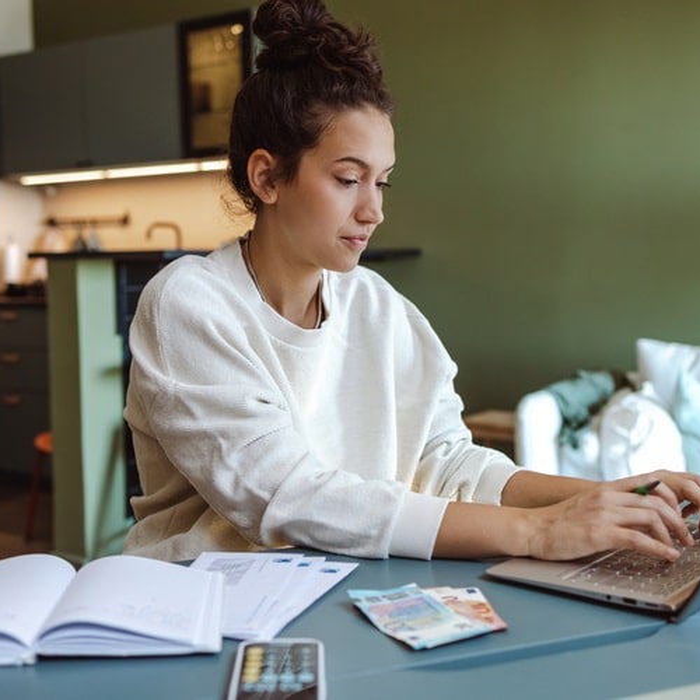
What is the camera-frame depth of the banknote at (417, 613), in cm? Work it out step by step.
Edges: (347, 591), (506, 627)
Real size parallel to the image plane ~ 14.8 cm
Size in the image = sqrt((506 - 347)**2 + (627 - 591)**2) = 163 px
Focal length ~ 970 px
Distance = focal length * real size / size in the image = 970 * 14.8 / 163 = 88.1 cm
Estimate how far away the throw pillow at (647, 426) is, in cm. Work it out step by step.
Edges: (645, 383), (645, 473)
Real size parallel to the image plane ~ 25.7 cm
Size in the image = 473 - 383 = 90 px
Distance = focal length * real size / size in the image = 970 * 25.7 / 90 = 277.0 cm
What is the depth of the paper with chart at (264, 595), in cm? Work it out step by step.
Edges: (190, 566), (357, 566)
Real size parallel to the image plane ~ 16.5 cm
Size in the image = 357 - 190 = 167 px
Distance = focal length * real size / size in the image = 970 * 16.5 / 167 = 95.8 cm
